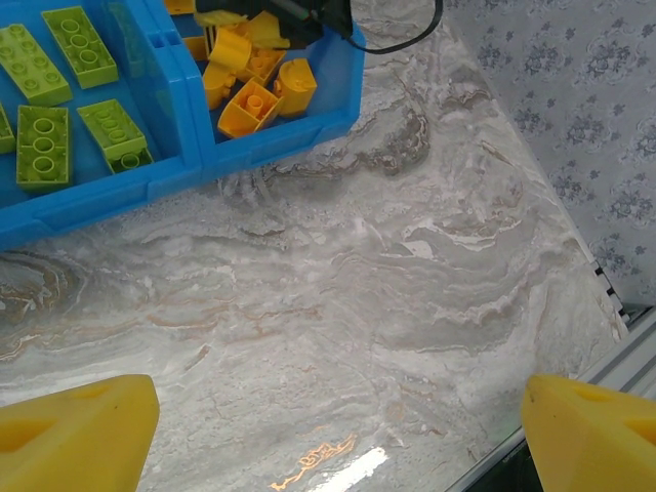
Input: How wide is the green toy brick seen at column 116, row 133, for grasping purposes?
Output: 3.1 centimetres.
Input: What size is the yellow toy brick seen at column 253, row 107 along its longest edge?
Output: 5.4 centimetres.
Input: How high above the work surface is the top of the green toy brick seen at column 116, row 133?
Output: 3.9 centimetres.
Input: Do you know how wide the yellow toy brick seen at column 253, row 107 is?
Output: 3.6 centimetres.
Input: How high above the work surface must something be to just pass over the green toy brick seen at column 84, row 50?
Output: 2.7 centimetres.
